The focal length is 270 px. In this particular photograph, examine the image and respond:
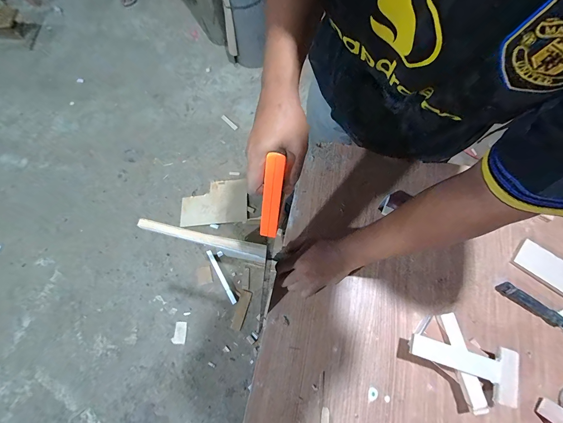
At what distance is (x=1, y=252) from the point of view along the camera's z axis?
129.7 centimetres

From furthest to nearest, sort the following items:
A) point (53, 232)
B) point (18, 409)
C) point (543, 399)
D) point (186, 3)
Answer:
point (186, 3)
point (53, 232)
point (18, 409)
point (543, 399)

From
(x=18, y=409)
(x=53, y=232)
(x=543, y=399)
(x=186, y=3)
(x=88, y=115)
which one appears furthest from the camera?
(x=186, y=3)

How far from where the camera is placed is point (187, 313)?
3.912 ft

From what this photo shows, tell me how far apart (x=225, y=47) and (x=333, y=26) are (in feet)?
5.181

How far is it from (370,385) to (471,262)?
0.967ft

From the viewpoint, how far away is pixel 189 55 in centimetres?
168.2

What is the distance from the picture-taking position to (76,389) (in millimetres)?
1089

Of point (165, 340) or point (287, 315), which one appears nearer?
point (287, 315)

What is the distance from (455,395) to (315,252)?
1.087ft

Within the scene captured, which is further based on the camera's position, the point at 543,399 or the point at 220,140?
the point at 220,140

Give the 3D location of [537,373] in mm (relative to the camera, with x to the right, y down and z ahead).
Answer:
(429, 272, 454)

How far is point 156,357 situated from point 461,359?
115.0 cm

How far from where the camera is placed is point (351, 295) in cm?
50.3

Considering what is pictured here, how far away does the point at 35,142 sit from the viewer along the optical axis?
4.718ft

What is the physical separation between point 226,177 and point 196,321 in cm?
69.7

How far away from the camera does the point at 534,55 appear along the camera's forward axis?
0.587 feet

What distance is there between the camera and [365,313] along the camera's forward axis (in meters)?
0.493

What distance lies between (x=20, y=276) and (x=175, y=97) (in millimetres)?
1169

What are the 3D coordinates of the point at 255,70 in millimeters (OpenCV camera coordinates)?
(-156, -833, 1600)

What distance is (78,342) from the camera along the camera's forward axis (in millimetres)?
1157

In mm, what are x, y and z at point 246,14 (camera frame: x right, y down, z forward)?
(-181, -1023, 1410)
